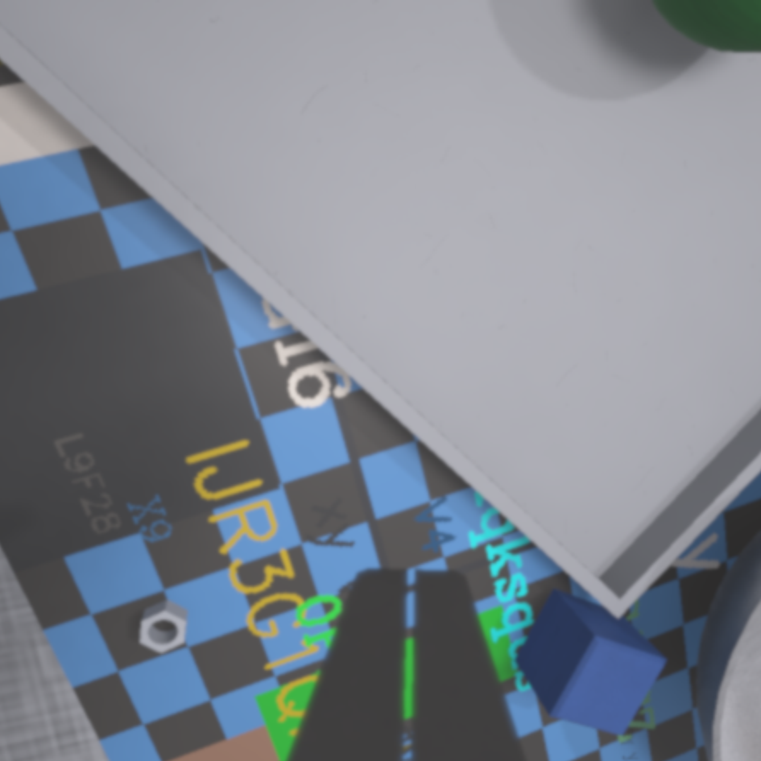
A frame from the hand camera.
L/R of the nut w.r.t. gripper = left
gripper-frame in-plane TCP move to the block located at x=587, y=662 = 0.06 m to the right / 0.10 m down
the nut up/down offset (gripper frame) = 0.09 m down
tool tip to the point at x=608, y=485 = 0.16 m
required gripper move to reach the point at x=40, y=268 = 0.10 m to the left / 0.02 m up / 0.10 m forward
